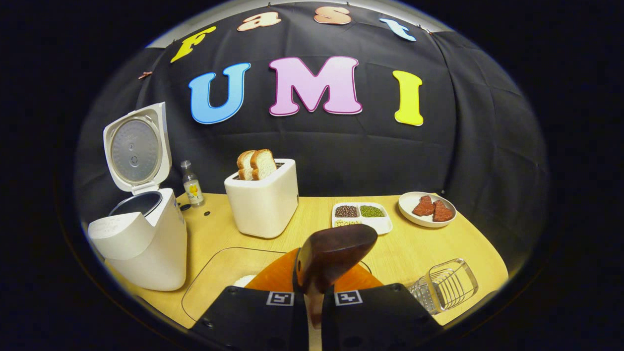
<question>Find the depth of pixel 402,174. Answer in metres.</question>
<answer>Somewhere near 0.637 metres.</answer>
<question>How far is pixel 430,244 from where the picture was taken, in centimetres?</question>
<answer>Somewhere near 26.1 centimetres.</answer>
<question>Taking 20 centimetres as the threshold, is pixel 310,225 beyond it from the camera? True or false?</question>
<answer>true</answer>
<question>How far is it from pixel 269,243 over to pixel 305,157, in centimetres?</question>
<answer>38.4 centimetres or so.</answer>
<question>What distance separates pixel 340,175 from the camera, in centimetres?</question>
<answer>62.9 centimetres.</answer>
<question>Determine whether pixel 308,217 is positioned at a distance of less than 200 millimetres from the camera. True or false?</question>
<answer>false</answer>
